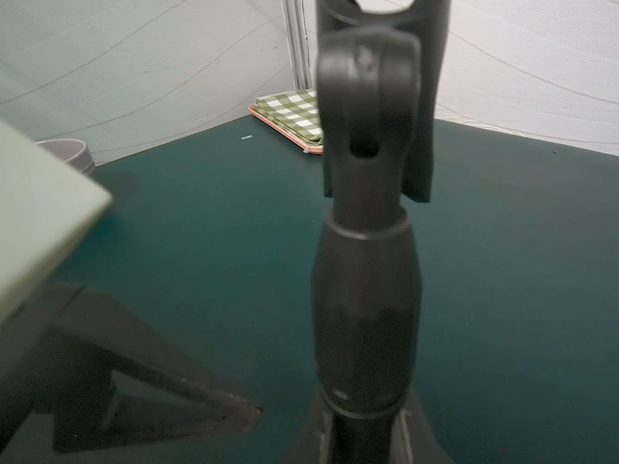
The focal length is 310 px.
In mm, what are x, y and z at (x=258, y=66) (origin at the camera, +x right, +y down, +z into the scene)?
(-110, -351, 718)

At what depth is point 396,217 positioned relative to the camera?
0.058 meters

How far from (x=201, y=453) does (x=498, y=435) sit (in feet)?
0.560

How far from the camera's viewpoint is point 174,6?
583 millimetres

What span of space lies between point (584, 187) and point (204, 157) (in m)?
0.556

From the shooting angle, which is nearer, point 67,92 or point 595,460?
point 595,460

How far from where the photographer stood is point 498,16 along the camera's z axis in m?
0.428

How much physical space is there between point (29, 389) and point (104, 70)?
59.0 cm

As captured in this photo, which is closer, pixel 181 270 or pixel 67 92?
pixel 181 270

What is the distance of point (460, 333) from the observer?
22.6 centimetres

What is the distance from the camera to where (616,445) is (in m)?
0.157

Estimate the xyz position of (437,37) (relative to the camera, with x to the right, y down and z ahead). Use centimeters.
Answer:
(2.6, -3.6, 5.7)

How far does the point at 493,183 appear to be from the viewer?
1.257ft

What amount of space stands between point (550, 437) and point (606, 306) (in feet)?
0.417

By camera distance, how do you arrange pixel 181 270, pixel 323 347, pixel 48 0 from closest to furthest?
pixel 323 347, pixel 181 270, pixel 48 0

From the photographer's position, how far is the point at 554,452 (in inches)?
6.34

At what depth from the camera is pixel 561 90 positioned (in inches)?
16.11

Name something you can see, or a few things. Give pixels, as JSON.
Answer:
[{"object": "thick collar", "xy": [363, 317]}, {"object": "U-shaped clip", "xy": [380, 38]}]
